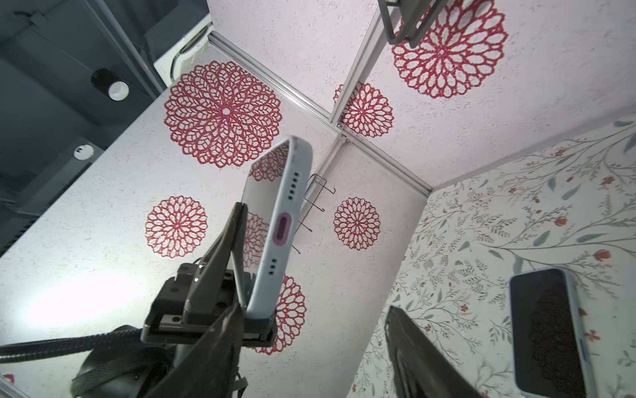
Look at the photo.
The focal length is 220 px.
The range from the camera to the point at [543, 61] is 15.3 in.
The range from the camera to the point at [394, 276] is 29.4 in.
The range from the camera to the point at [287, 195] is 3.4 in.
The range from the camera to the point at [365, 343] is 26.9 in.
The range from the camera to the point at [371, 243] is 30.0 in.
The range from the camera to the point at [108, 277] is 23.5 in.
